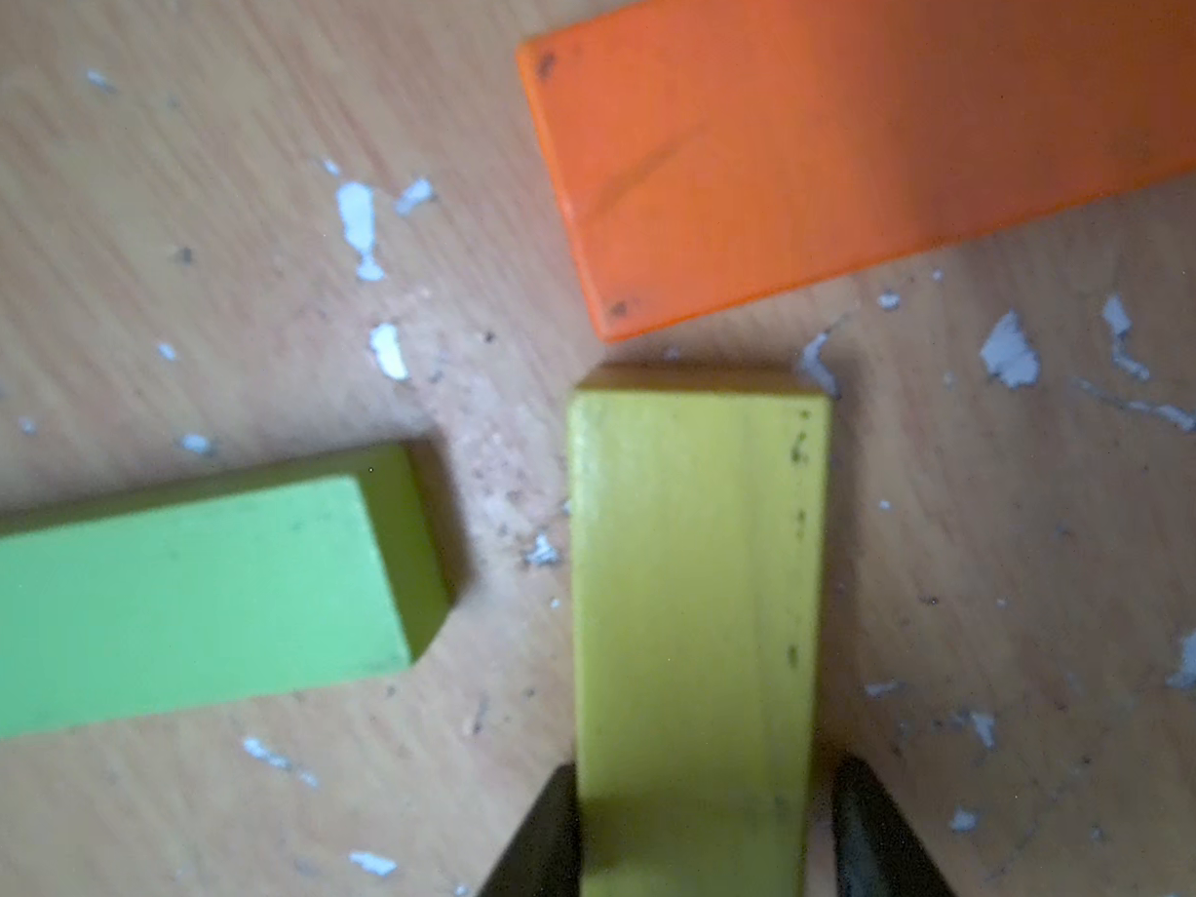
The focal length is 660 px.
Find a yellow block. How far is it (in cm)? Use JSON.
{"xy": [716, 696], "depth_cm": 7.9}
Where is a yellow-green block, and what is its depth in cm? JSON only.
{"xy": [249, 583], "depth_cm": 7.9}
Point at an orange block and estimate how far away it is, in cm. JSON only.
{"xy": [1139, 10], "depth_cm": 6.4}
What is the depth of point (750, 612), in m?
0.077
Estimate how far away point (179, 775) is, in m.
0.100
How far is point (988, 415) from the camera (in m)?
0.085
